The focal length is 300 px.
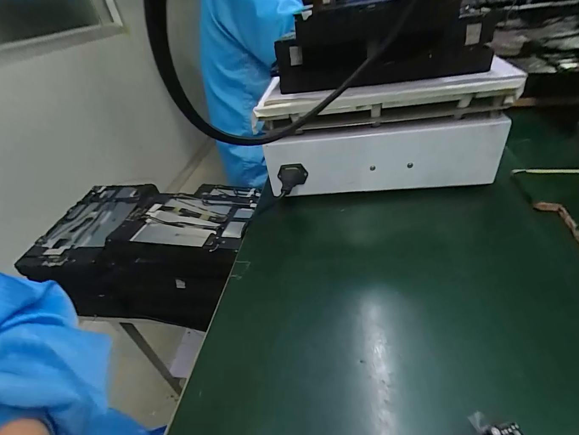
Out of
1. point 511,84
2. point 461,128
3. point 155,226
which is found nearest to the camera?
point 511,84

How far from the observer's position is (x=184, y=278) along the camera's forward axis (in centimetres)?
48.6

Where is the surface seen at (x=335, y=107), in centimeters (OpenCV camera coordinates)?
(5.6, -13.2, 35.7)

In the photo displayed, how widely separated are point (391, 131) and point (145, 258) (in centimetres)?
41.7

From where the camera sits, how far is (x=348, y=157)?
39.4cm

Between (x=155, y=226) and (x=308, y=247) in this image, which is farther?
(x=155, y=226)

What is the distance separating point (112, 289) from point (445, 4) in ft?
2.062

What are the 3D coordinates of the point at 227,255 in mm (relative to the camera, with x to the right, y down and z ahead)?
(-93, 57, 443)

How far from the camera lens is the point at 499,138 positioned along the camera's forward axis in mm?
357

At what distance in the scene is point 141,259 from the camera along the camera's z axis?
0.484 meters

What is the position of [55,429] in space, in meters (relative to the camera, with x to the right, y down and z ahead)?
(-0.154, 0.140, 0.195)

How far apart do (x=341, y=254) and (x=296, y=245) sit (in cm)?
7.1

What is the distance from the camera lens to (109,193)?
67.7cm

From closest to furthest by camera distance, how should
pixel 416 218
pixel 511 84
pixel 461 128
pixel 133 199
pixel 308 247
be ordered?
pixel 511 84 < pixel 461 128 < pixel 416 218 < pixel 308 247 < pixel 133 199

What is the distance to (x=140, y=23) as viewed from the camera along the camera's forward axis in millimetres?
1833

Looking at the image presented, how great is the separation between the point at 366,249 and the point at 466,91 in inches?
9.50

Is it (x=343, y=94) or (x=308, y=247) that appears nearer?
(x=343, y=94)

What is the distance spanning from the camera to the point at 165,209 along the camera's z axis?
0.562 meters

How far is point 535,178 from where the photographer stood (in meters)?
0.387

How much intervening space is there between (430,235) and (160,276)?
0.428m

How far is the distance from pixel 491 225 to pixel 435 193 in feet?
0.260

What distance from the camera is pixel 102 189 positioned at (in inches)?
27.61

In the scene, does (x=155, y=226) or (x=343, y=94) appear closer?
(x=343, y=94)
